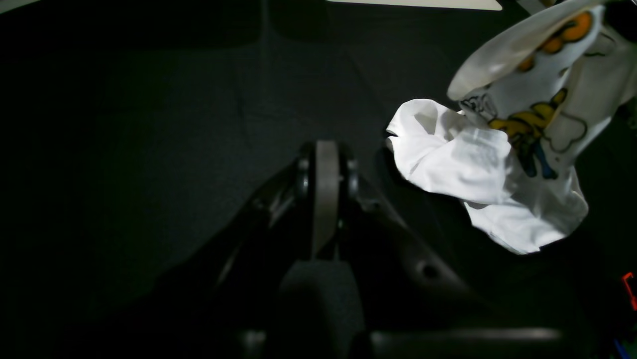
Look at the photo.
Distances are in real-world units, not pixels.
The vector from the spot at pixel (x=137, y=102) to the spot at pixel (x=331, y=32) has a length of 37 centimetres.
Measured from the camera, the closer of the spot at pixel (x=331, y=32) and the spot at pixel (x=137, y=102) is the spot at pixel (x=137, y=102).
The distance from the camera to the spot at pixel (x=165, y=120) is 35 centimetres.
